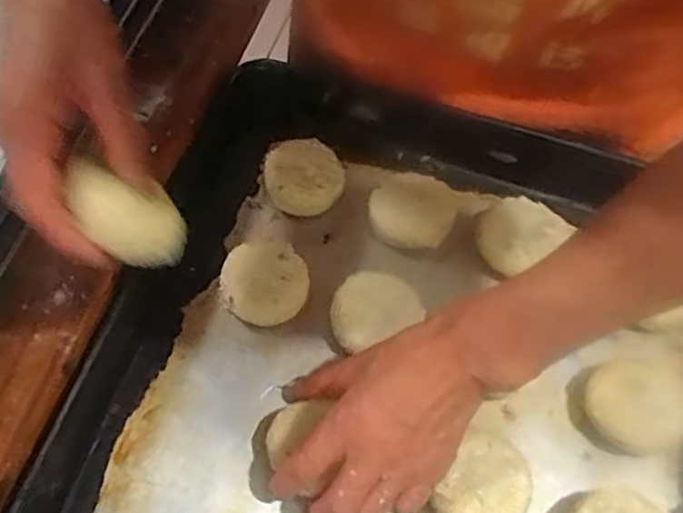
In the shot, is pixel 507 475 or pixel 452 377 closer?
pixel 452 377

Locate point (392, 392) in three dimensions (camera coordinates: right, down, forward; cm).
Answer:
(2.5, 7.3, 38.9)

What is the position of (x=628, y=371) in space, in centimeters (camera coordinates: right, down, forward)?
(17.5, 7.2, 47.8)

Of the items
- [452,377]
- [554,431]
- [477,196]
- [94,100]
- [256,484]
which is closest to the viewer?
[94,100]

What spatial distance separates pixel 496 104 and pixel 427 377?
0.27 m

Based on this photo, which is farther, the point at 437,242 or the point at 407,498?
the point at 437,242

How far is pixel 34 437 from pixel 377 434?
194 millimetres

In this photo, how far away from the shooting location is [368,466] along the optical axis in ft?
1.27

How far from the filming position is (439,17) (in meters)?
0.53

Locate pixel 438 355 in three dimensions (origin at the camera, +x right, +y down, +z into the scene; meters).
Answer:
(0.049, 0.053, 0.388)

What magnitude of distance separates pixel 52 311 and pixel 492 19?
1.188ft

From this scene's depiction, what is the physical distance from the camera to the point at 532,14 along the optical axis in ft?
1.64

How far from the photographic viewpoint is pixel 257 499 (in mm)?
429

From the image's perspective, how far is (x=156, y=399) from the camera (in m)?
0.44

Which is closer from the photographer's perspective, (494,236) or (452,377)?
(452,377)

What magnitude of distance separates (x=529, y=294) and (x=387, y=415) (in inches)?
3.86

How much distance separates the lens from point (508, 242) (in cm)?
52.3

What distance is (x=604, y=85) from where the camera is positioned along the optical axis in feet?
1.73

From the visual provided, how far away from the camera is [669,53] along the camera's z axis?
501mm

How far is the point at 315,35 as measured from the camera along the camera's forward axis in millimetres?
600

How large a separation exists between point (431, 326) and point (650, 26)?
0.26 m

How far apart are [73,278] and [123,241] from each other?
135 millimetres

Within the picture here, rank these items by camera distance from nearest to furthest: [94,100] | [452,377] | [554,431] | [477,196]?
[94,100], [452,377], [554,431], [477,196]
